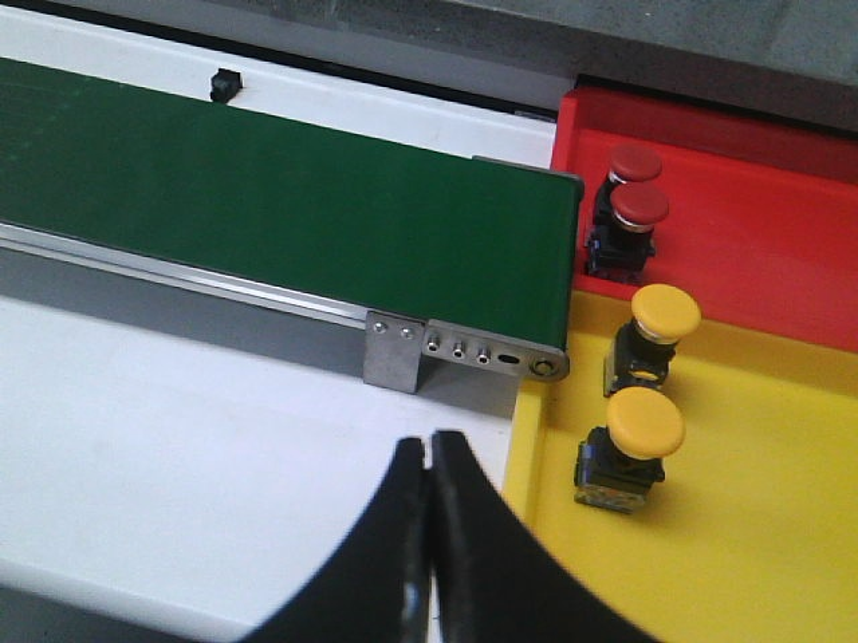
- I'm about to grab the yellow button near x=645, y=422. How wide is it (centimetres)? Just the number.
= 3.6
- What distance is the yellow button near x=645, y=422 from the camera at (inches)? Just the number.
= 12.5
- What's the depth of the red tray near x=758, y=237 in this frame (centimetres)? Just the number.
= 53.1
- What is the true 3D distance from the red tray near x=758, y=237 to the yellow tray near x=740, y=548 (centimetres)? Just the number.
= 27.0
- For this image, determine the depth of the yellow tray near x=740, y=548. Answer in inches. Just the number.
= 14.1
